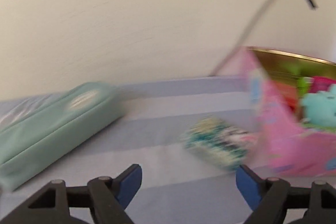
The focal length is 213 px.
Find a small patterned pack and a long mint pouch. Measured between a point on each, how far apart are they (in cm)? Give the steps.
Small patterned pack: pixel (218, 145), depth ≈ 24.4 cm
Long mint pouch: pixel (49, 132), depth ≈ 20.7 cm
Offset across the image ≈ 19.5 cm
Depth offset = 24.4 - 20.7 = 3.7 cm
Straight-line distance = sqrt(offset across the image^2 + depth offset^2) = sqrt(19.5^2 + 3.7^2) = 19.8 cm
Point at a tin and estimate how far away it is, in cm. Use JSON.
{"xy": [334, 152], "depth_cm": 21.5}
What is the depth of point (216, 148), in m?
0.243
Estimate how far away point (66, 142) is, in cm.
22.4
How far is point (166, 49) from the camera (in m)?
0.396
